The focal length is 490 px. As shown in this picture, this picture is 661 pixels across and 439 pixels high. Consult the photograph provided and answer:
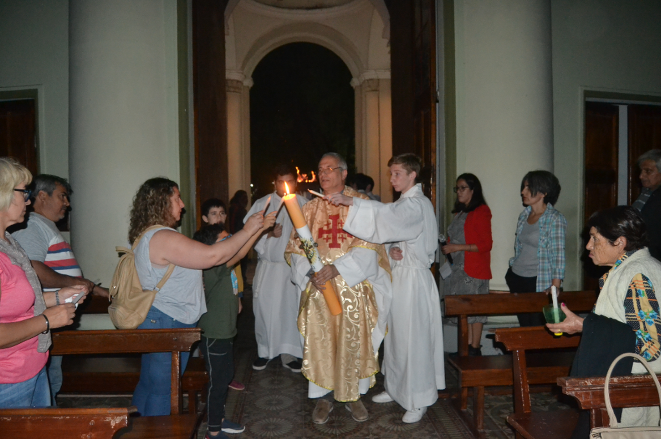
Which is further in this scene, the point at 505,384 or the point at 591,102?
the point at 591,102

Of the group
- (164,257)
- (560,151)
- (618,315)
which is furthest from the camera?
(560,151)

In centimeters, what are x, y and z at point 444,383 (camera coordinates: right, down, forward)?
(87, 125, 374)

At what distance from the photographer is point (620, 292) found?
216 centimetres

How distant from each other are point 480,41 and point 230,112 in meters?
8.09

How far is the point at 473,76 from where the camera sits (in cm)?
475

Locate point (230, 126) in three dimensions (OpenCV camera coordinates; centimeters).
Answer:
(-240, -223, 1172)

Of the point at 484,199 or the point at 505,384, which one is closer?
the point at 505,384

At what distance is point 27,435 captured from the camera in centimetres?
178

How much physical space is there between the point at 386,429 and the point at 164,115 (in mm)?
3359

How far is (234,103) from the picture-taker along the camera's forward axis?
1183 cm

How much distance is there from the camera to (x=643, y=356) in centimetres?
208

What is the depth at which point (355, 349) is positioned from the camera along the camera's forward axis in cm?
355

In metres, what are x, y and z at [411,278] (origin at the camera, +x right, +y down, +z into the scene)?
(0.59, 0.43, 3.58)

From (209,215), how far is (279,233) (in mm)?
1204

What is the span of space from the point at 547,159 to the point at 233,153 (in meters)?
8.31

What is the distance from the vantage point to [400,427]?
11.3 ft

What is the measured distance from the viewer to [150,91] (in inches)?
179

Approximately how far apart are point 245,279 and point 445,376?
5.78m

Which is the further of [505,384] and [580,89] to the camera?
[580,89]

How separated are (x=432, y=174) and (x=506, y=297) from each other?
193cm

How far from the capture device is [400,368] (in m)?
3.60

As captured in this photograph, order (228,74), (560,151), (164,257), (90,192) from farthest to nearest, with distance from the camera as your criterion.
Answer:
(228,74)
(560,151)
(90,192)
(164,257)
